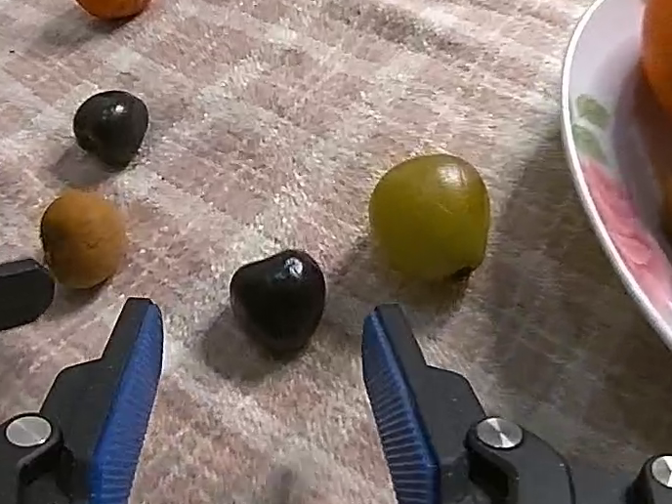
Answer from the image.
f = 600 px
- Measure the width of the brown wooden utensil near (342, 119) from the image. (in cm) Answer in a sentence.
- I don't see any brown wooden utensil in this image.
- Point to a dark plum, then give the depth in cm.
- (277, 302), 14.3 cm
